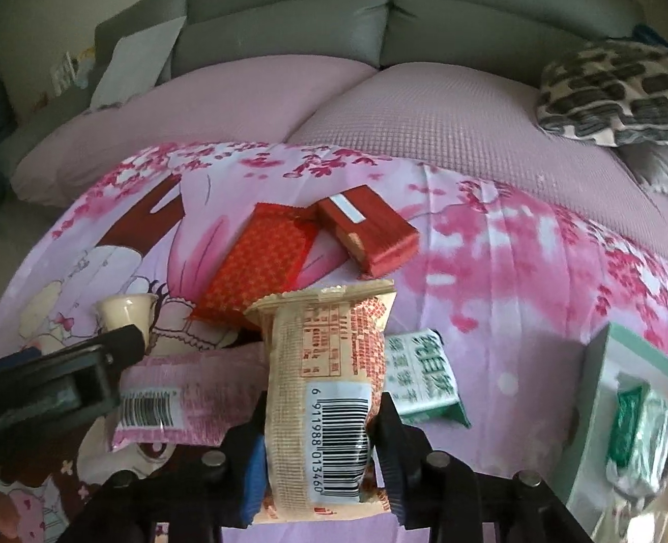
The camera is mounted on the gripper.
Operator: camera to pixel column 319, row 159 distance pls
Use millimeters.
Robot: About 306 millimeters.
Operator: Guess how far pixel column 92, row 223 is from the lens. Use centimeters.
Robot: About 26.8 centimeters.
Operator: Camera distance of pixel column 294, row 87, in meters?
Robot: About 0.543 meters.
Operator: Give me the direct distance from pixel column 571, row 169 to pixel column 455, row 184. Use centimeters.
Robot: About 18.8 centimeters.
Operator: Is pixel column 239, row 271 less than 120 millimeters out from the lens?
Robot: No.
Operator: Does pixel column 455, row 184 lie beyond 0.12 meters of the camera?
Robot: Yes.
